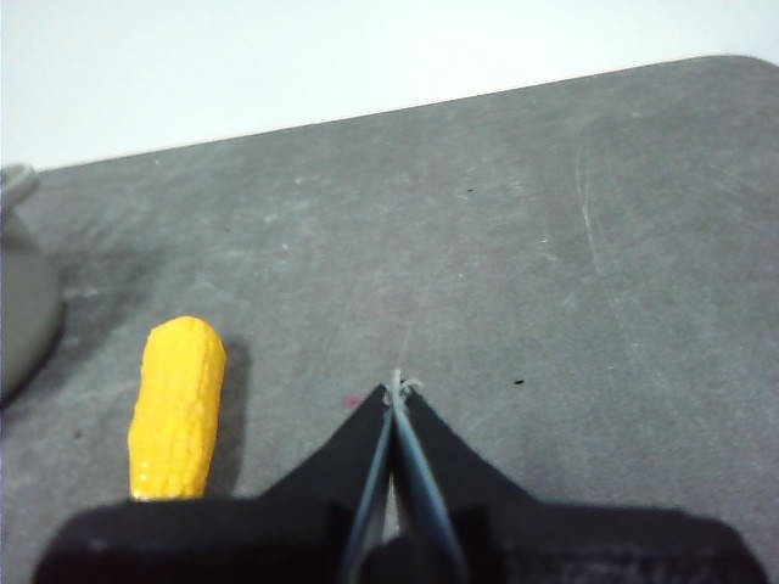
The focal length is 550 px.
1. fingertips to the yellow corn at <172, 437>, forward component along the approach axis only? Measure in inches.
3.8 in.
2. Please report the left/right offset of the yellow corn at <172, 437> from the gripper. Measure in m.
0.104 m to the left.
